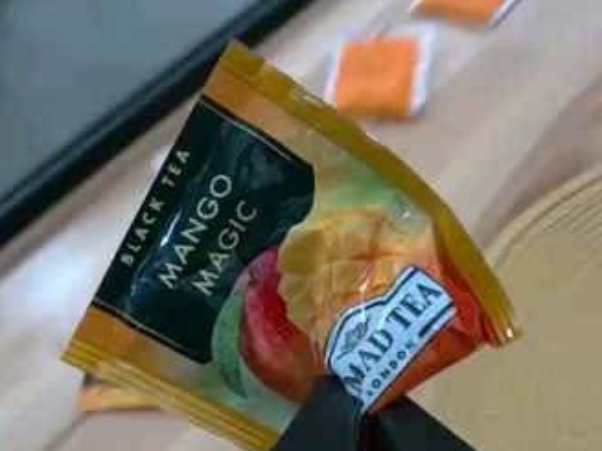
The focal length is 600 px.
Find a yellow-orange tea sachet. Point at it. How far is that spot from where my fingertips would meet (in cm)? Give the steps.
Where the fingertips would meet: pixel (368, 409), depth ≈ 11.0 cm
Yellow-orange tea sachet: pixel (280, 265), depth ≈ 10.7 cm
Ahead = object depth − fingertip depth = 10.7 − 11.0 = -0.3 cm
Right of the fingertips ≈ -1.6 cm
Down from the fingertips ≈ -2.6 cm
Straight-line distance = √(ahead² + right² + down²) = √((-0.3)² + (-1.6)² + (-2.6)²) = 3.1 cm
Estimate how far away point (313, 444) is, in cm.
7.9
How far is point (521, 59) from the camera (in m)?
0.37
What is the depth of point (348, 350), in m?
0.10
